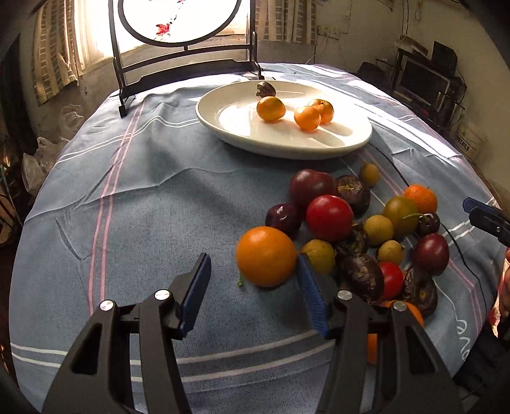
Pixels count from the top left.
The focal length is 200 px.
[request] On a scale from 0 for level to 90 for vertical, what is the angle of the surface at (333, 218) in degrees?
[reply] 38
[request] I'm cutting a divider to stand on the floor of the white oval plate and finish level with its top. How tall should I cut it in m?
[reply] 0.03
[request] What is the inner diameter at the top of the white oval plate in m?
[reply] 0.25
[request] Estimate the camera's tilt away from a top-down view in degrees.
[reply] 39
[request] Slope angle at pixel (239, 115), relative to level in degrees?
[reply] 5
